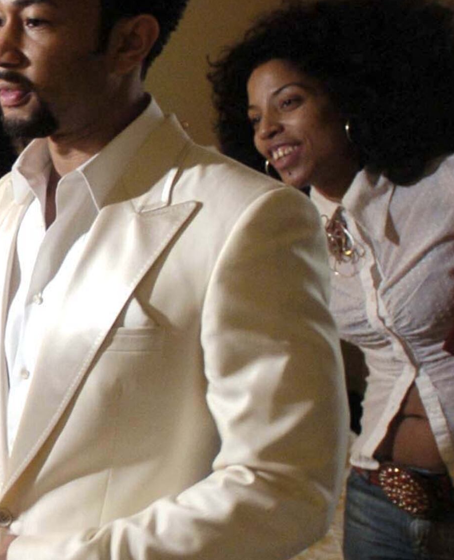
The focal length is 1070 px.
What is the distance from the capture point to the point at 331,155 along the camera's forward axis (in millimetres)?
1764

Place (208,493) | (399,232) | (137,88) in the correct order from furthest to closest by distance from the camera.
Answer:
1. (399,232)
2. (137,88)
3. (208,493)

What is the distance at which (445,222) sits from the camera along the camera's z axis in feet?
5.12

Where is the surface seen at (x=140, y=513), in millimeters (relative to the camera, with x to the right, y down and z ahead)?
(-89, 243, 1101)

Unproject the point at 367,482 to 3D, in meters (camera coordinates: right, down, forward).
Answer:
(0.21, 0.30, 1.61)

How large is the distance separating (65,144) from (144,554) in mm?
515

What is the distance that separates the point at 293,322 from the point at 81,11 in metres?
0.44

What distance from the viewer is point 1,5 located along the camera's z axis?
4.08ft

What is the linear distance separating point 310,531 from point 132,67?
22.9 inches

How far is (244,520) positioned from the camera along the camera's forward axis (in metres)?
1.09

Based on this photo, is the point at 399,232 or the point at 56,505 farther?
the point at 399,232

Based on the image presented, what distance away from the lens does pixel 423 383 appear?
1.57 m

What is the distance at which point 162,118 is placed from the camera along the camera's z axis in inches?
52.1

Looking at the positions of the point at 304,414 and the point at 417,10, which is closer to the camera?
the point at 304,414

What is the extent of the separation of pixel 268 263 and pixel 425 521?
1.87ft

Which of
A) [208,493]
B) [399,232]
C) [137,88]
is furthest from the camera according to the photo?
[399,232]

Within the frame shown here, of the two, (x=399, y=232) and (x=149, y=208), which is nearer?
(x=149, y=208)

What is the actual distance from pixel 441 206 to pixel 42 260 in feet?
2.06

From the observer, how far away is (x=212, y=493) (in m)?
1.09

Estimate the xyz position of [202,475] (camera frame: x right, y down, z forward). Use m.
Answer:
(-0.03, 0.22, 1.18)

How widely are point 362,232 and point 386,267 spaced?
77 millimetres

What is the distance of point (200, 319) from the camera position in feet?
3.77

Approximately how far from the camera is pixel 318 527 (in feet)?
3.76
